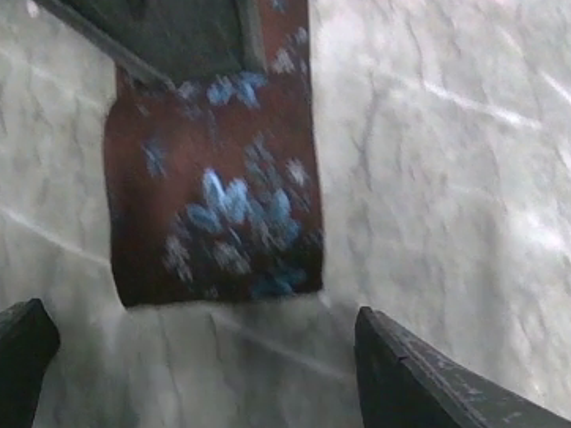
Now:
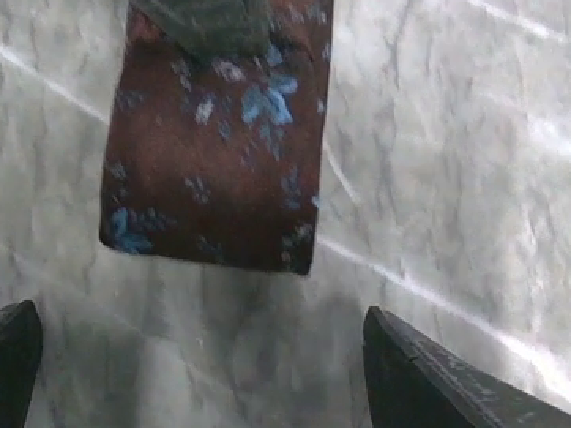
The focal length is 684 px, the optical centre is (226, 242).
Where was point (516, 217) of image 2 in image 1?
[505, 317]
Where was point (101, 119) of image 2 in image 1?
[64, 246]
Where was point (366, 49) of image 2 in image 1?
[334, 153]
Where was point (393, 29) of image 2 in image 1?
[360, 129]
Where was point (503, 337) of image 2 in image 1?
out of view
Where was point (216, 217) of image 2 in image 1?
moved
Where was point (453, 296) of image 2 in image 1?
hidden
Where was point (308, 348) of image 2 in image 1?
out of view
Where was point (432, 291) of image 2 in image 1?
hidden
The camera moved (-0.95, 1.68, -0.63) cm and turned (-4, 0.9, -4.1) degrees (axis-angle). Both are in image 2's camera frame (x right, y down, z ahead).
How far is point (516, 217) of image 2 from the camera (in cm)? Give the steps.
In image 1: (505, 317)
Lens distortion: small
Without the rotation = (505, 317) rotated by (4, -0.9, 4.1) degrees = (487, 288)
Parallax in y = 288 - 217 = 71 px
Pixels from centre = 288 - 242 = 46 px
Depth = (focal length * move down - pixels from centre * move ahead) / parallax = (684 * 1.68 - 46 * (-0.63)) / 71 = (1149.12 - (-28.98)) / 71 = 1178.1 / 71 = 16.6 cm
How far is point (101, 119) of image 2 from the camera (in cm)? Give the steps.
In image 1: (64, 246)
Lens distortion: small
Without the rotation = (64, 246) rotated by (4, -0.9, 4.1) degrees = (54, 186)
Parallax in y = 186 - 119 = 67 px
Pixels from centre = 186 - 242 = -56 px
Depth = (focal length * move down - pixels from centre * move ahead) / parallax = (684 * 1.68 - (-56) * (-0.63)) / 67 = (1149.12 - 35.28) / 67 = 1113.84 / 67 = 16.6 cm
